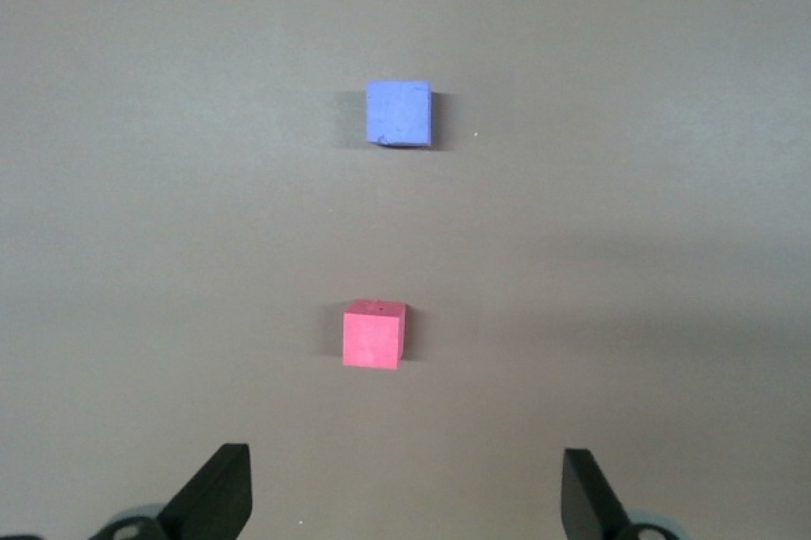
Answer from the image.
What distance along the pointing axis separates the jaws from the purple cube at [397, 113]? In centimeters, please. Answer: 37.2
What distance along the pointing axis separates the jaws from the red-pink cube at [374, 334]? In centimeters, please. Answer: 40.3
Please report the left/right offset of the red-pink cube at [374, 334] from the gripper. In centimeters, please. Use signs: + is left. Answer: 6.2
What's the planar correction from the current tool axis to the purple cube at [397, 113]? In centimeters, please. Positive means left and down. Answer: 3.3, -19.2
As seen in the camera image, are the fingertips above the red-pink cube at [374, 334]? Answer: no
